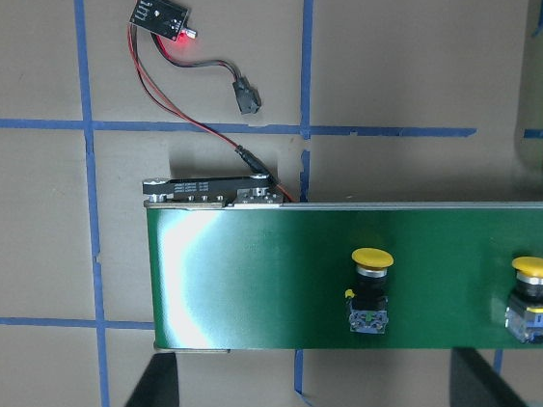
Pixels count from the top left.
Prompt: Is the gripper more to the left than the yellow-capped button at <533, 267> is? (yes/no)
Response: Yes

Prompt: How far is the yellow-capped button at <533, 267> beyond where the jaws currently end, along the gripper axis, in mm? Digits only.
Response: 260

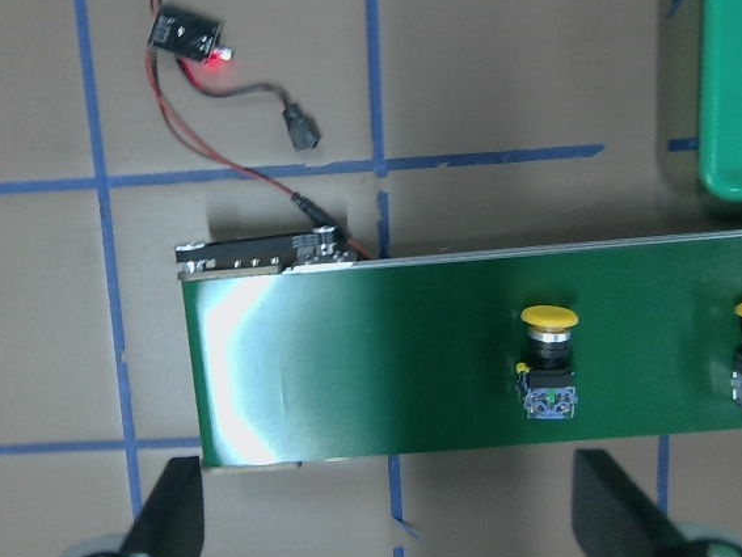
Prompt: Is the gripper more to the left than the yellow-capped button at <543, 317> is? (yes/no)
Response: Yes

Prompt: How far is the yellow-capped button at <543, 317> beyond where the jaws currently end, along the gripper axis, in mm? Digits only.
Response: 278

